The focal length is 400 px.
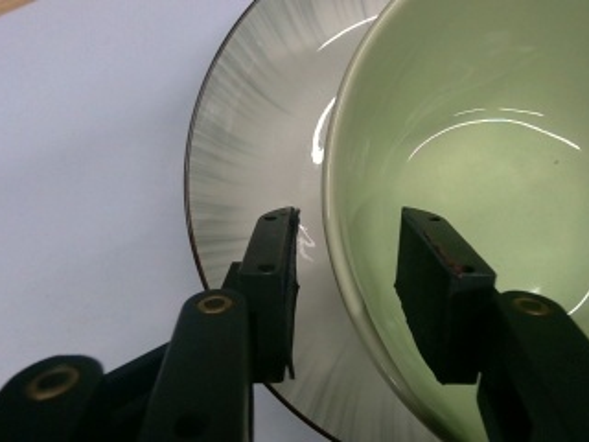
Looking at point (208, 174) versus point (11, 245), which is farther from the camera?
point (11, 245)

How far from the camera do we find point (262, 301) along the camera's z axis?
75 millimetres

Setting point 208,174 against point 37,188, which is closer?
point 208,174

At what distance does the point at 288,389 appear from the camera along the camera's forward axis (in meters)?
0.115

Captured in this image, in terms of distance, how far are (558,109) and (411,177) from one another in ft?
0.199

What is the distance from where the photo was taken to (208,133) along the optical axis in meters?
0.129

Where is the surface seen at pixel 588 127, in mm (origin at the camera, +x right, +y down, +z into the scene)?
(105, -33, 138)

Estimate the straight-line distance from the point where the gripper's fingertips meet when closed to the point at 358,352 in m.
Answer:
0.044

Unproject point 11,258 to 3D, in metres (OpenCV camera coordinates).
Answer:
(-0.102, 0.014, 0.148)

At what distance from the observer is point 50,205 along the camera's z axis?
0.151m

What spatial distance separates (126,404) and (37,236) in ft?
0.362

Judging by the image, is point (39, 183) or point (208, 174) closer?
point (208, 174)

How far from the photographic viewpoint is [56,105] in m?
0.157

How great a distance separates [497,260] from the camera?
134 mm

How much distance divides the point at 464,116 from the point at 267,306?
11.0 centimetres

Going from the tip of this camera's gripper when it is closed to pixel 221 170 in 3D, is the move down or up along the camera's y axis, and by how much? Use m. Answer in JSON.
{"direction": "up", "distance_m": 0.024}

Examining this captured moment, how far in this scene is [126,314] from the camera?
14.5cm

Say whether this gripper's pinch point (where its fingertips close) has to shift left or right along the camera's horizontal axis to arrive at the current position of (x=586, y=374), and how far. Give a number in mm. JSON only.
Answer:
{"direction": "right", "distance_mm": 25}

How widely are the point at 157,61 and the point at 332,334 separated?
124mm

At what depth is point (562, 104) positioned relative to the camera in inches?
5.42

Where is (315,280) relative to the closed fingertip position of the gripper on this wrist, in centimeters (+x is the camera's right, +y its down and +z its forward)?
(-0.6, 1.3, 2.7)

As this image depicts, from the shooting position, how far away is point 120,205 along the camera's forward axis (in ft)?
0.495

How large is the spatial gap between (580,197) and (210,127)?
0.134 meters

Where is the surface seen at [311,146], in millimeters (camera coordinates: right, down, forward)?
(7, -27, 148)

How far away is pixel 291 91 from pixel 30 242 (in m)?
0.110
